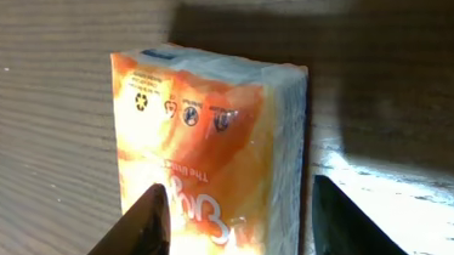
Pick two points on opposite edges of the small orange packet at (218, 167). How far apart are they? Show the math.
True size: about 5.1 cm
Edges: (118, 167), (302, 167)
Apparent size = 302 - 118 = 184 px
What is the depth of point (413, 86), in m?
0.10
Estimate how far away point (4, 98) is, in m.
0.19
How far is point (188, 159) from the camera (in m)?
0.09
